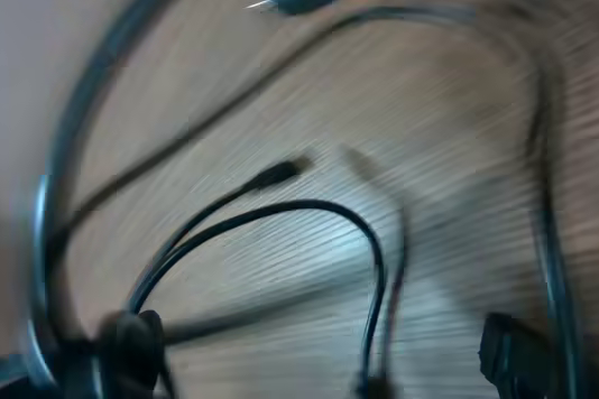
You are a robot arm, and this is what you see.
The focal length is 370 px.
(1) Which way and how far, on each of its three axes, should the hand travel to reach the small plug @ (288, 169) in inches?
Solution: Left: 0.8 inches; up: 0.4 inches; forward: 3.7 inches
